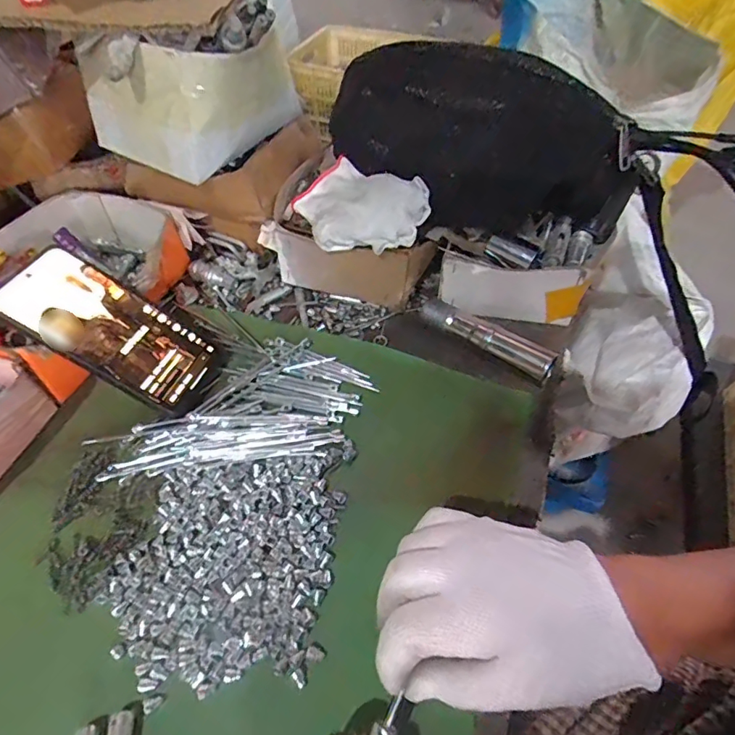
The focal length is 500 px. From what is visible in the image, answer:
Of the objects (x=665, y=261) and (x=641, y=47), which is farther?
(x=641, y=47)

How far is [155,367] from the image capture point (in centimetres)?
39.7

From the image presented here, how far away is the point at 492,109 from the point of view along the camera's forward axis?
415mm

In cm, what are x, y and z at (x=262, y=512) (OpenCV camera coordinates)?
(-7.2, 9.8, 34.3)

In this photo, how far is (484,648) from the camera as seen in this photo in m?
0.22

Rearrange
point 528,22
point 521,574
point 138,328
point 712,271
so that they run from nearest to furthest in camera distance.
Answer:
1. point 521,574
2. point 138,328
3. point 528,22
4. point 712,271

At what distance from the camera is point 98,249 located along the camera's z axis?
524 mm

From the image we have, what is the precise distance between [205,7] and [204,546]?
37.3 cm

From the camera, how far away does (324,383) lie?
41.2cm

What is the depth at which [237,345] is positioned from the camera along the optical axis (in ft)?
1.43

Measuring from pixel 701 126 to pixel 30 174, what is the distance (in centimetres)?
135.1

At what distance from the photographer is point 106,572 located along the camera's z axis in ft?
1.05

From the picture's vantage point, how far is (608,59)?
0.79m

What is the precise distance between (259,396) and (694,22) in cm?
122.9

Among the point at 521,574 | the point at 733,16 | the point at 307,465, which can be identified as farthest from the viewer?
the point at 733,16

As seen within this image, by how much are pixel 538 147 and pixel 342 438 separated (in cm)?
29.3

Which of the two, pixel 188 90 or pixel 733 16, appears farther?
pixel 733 16

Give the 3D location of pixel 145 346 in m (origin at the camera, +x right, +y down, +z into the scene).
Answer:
(-0.176, -0.017, 0.401)

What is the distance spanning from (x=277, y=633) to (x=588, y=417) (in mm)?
429

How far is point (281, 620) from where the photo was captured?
11.84 inches

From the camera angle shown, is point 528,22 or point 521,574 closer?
point 521,574

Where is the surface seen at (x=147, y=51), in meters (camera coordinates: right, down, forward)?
(-0.158, -0.227, 0.363)

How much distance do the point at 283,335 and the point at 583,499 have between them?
62.5 cm
